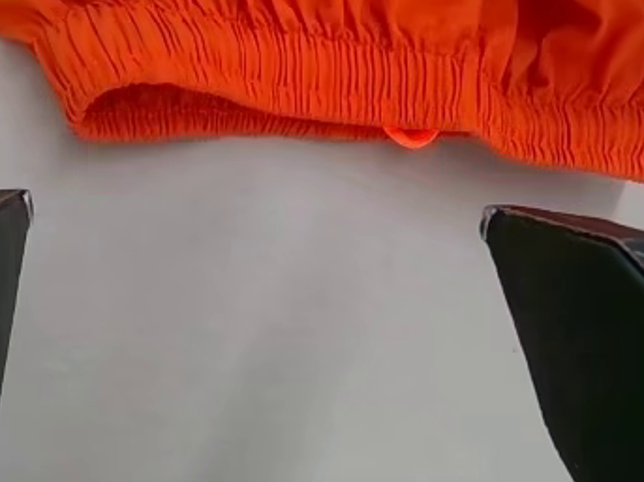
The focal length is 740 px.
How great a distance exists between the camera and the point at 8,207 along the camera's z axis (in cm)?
8.8

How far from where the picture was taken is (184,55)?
16.3 cm

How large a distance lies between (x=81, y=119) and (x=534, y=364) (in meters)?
0.102

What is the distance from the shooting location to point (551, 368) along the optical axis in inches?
3.53

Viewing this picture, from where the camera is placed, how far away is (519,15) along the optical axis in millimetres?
194

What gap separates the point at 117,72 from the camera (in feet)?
0.482

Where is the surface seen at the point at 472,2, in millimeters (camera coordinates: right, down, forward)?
(37, -59, 184)

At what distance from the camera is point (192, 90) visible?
163 millimetres

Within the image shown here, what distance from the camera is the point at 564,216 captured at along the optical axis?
0.098 meters

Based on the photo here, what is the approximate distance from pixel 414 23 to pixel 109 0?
0.073m

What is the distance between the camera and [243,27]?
0.579 ft

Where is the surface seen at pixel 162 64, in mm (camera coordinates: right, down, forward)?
(-34, -38, 152)

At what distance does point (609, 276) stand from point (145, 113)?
0.123 m

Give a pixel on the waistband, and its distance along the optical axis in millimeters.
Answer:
(370,79), 180 millimeters
